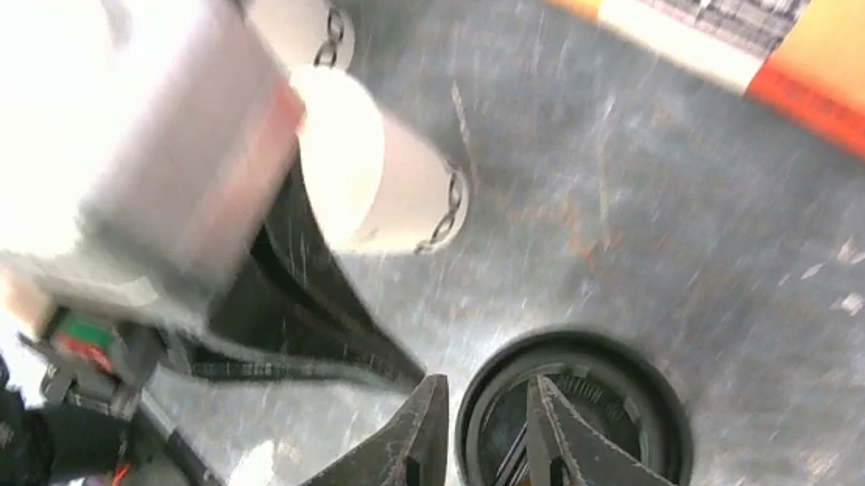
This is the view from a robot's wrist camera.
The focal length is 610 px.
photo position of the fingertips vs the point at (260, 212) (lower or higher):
lower
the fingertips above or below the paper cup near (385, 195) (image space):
below
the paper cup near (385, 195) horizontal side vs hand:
left
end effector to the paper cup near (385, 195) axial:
14.0 cm
